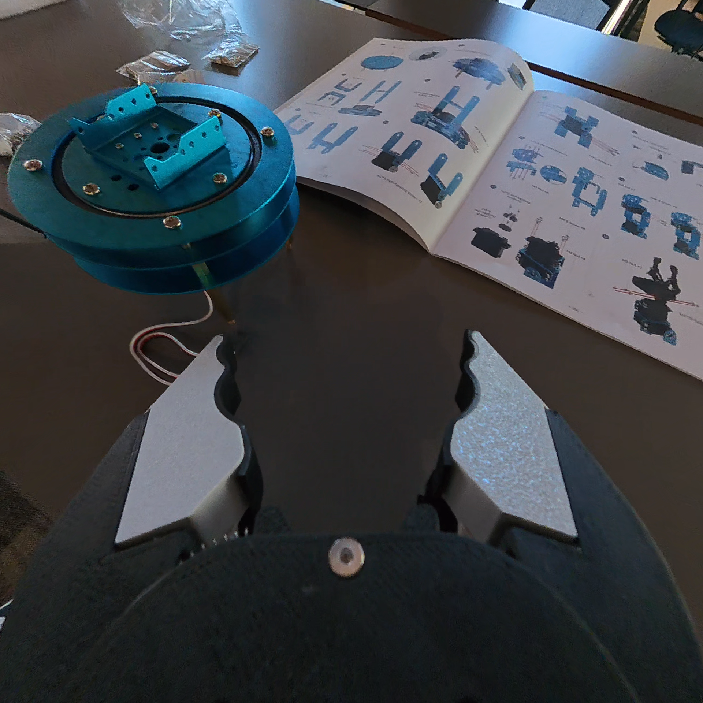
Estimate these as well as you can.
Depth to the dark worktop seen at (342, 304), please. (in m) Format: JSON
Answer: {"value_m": 0.195}
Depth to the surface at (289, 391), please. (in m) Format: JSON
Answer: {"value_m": 0.168}
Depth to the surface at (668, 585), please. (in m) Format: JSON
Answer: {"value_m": 0.050}
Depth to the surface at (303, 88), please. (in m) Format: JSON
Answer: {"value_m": 0.307}
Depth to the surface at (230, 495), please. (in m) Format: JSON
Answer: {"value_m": 0.067}
